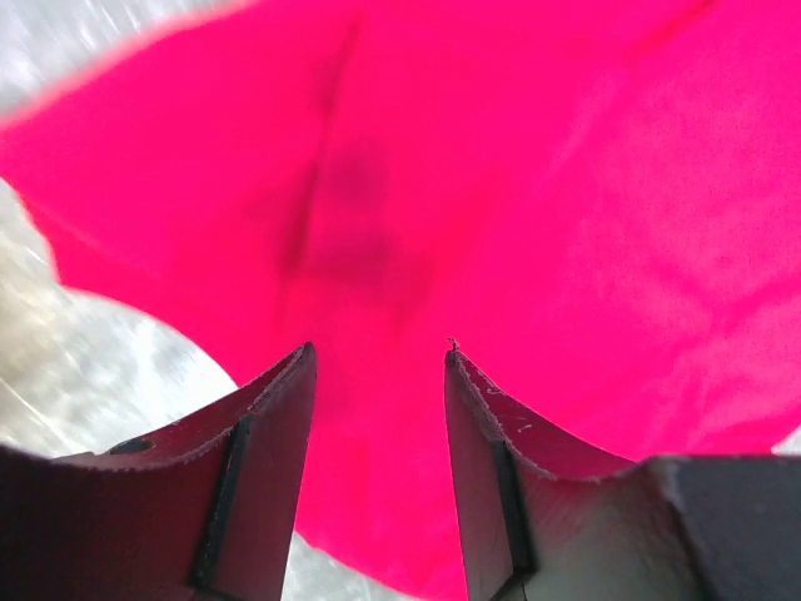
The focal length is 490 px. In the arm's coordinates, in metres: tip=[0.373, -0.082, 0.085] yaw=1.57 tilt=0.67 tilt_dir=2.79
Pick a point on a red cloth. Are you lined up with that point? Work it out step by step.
Red cloth: pixel (552, 184)
Where the gripper would land if lowered straight down: (345, 304)
Offset right in the image ≈ 0.097 m
Offset up in the image ≈ 0.051 m
Image right, in the arm's axes = (cos(yaw), sin(yaw)) = (cos(1.57), sin(1.57)) = (0.001, 1.000)
Image up, in the arm's axes = (-sin(yaw), cos(yaw)) = (-1.000, 0.001)
Move = offset right · image right + offset up · image up = 0.097 · (0.001, 1.000) + 0.051 · (-1.000, 0.001) = (-0.051, 0.097) m
Target = tip + move = (0.373, -0.082) + (-0.051, 0.097) = (0.322, 0.015) m
Length of the move = √((-0.051)² + 0.097²) = 0.110 m
Lined up (within 0.02 m)? 0.110 ≥ 0.02, so no
